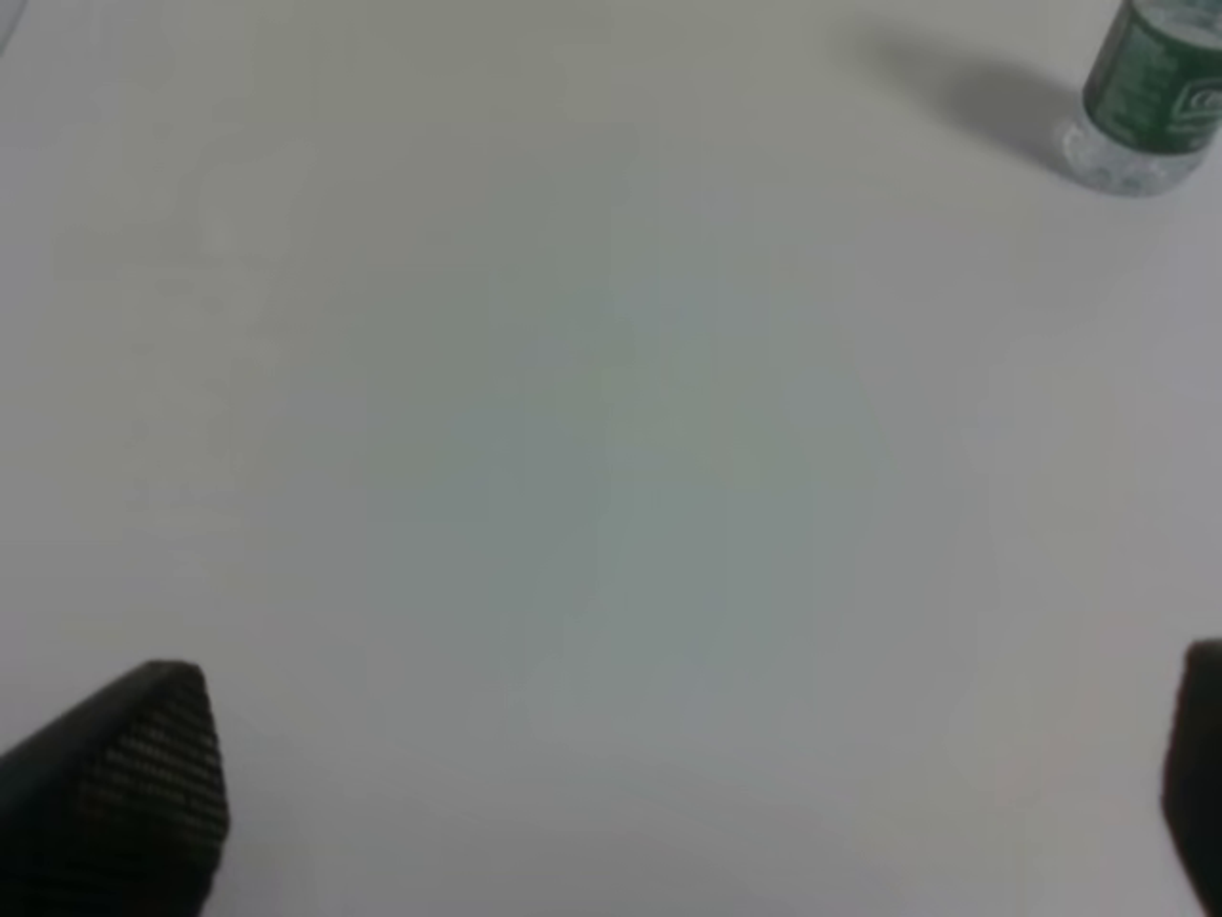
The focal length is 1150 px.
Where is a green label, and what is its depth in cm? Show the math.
Position in the image: (1156, 85)
Endpoints: (1131, 145), (1183, 41)
Apparent size = √((1183 − 1131)² + (145 − 41)²) = 116 px
Real size ≈ 4.5 cm
Depth = focal length × real size ÷ apparent size = 1150 × 4.5 ÷ 116 = 44.6 cm
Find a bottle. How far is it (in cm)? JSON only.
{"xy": [1138, 134], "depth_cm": 45.2}
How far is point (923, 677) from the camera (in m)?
0.332
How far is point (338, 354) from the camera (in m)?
0.397
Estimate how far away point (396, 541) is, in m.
0.350
